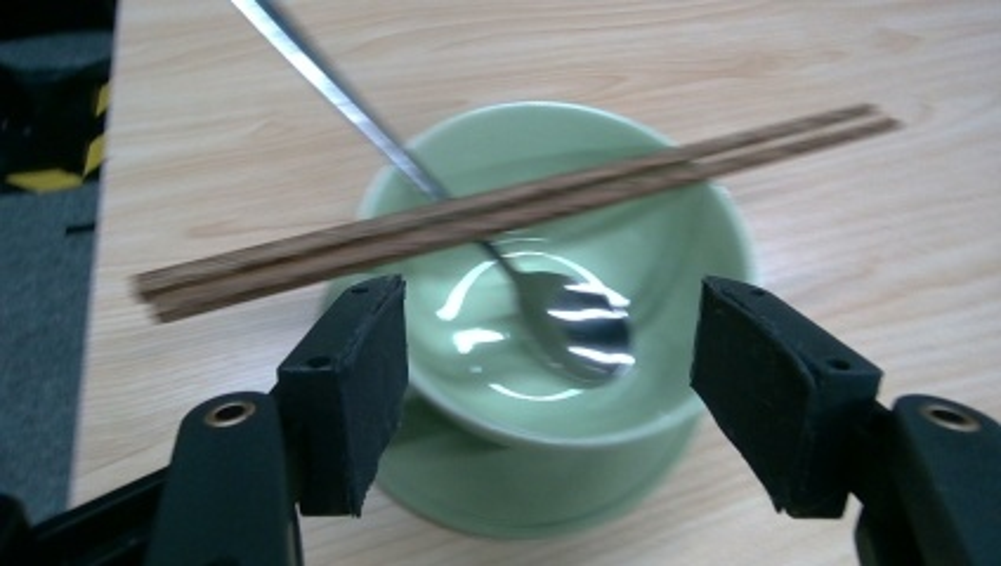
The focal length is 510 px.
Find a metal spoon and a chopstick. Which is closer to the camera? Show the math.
Metal spoon: at (579, 326), depth ~ 18.0 cm
Chopstick: at (192, 288), depth ~ 13.1 cm
Depths: 13.1 < 18.0
Closer: chopstick
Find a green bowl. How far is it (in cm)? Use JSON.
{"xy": [513, 430], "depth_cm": 12.6}
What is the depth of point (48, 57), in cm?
109.3
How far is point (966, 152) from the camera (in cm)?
29.7
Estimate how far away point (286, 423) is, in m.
0.068
